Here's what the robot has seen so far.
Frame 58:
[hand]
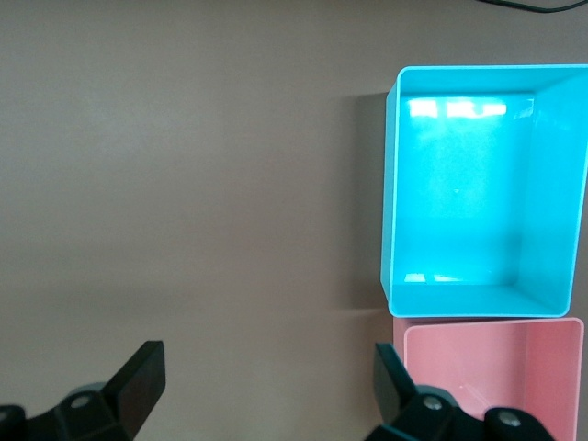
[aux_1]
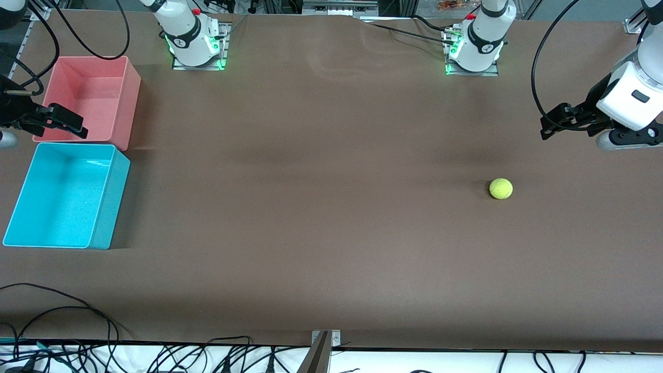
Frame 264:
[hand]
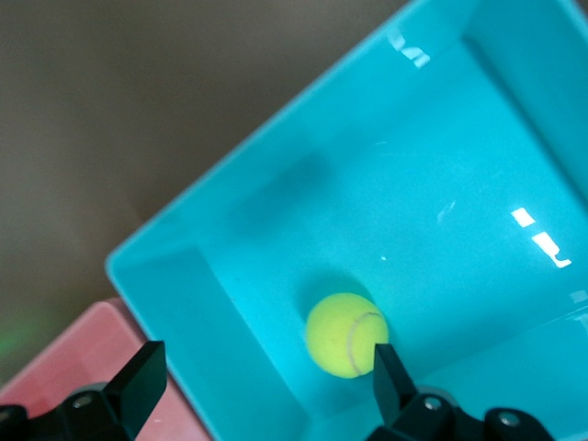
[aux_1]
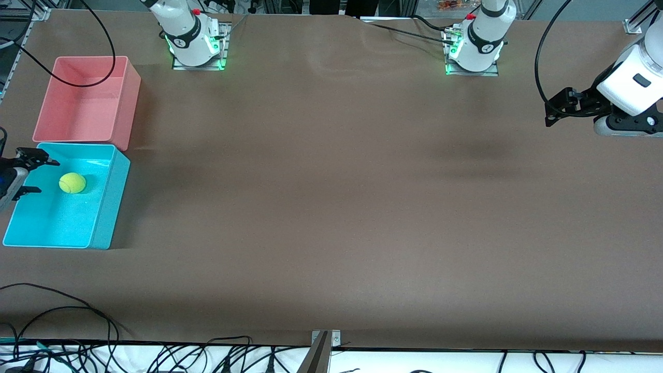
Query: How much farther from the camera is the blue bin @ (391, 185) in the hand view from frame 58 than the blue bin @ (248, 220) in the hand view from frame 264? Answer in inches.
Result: 5.5 in
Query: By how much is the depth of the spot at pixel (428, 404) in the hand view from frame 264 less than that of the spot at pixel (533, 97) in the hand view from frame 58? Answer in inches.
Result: 16.4 in
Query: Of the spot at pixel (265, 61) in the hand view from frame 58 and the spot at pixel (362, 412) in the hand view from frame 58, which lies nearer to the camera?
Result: the spot at pixel (265, 61) in the hand view from frame 58
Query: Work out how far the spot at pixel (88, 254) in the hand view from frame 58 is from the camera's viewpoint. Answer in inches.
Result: 22.2 in
